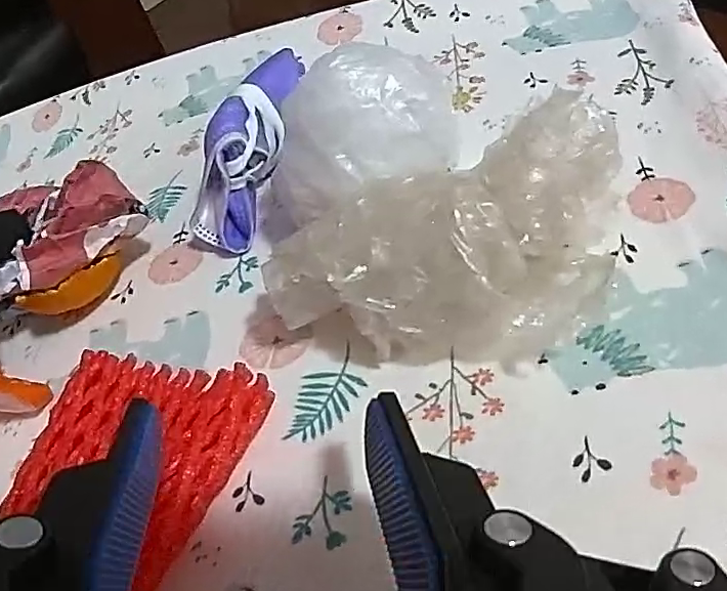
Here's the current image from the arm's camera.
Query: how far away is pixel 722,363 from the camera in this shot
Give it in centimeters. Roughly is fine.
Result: I'd estimate 14 cm.
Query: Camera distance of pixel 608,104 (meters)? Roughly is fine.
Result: Somewhere near 0.22 m.
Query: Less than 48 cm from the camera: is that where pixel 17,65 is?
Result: No
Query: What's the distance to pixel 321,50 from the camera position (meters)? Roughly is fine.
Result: It's roughly 0.29 m from the lens.
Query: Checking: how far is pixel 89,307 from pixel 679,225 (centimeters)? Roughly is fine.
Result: Around 21 cm.
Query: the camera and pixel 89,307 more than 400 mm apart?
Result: No
